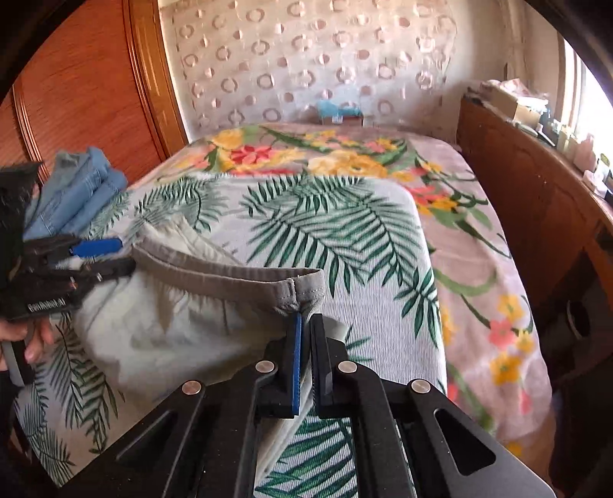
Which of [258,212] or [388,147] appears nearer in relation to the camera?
[258,212]

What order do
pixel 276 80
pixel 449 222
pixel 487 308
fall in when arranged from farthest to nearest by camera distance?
pixel 276 80 → pixel 449 222 → pixel 487 308

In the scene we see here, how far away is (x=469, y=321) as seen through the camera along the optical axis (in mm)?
406

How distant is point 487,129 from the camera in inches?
40.14

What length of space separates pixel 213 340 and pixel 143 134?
1.314 meters

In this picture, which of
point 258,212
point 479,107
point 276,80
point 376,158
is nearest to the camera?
point 258,212

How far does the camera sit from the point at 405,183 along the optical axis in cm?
74.1

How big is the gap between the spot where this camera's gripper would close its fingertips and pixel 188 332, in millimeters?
75

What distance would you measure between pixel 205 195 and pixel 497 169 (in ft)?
5.096

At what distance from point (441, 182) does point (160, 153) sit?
1.399 metres

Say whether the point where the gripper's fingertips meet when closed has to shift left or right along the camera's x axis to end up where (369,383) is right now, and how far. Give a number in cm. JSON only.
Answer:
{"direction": "right", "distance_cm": 1.9}

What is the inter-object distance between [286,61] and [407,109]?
0.990 metres

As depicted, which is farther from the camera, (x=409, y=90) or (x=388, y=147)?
(x=409, y=90)

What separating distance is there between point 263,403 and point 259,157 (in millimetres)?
1057

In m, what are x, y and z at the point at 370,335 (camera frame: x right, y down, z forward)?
(0.044, 0.049, 0.149)

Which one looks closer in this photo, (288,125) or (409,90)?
(288,125)

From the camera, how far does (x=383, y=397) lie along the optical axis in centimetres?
5.9

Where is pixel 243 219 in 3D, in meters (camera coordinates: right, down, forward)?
(-0.065, -0.044, 0.242)

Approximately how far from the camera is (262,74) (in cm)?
141.0

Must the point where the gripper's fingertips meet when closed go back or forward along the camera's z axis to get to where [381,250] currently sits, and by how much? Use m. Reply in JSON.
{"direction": "forward", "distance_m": 0.068}

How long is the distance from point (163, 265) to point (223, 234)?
84 millimetres

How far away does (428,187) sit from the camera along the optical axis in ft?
2.341

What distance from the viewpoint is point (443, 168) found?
80.1 centimetres

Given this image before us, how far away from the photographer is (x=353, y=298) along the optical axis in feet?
0.553

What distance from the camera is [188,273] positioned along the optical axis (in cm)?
14.6

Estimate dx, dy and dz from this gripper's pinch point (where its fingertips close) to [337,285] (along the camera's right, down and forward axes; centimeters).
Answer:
(2.3, -1.8, 4.9)

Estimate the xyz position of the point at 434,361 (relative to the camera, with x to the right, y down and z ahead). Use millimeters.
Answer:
(85, 66, 129)
